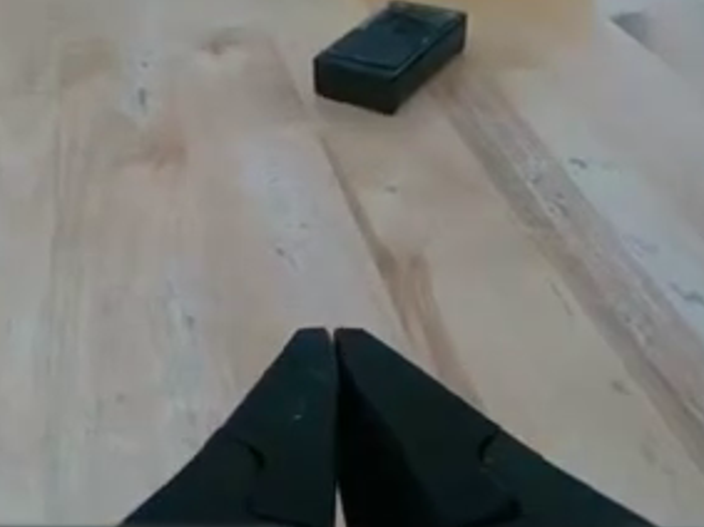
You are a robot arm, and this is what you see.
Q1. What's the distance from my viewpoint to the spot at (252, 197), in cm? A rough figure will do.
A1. 26

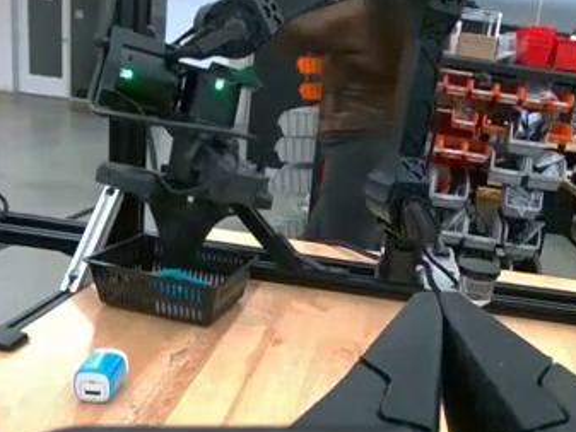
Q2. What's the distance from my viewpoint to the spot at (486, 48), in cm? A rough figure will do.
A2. 212

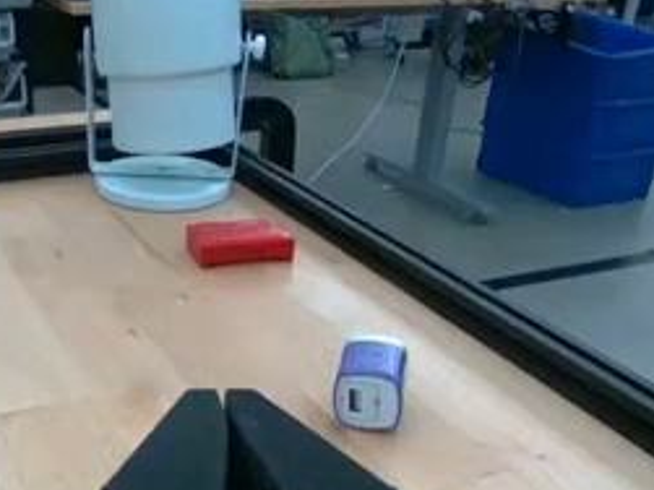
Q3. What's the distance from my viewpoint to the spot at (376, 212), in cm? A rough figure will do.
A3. 303

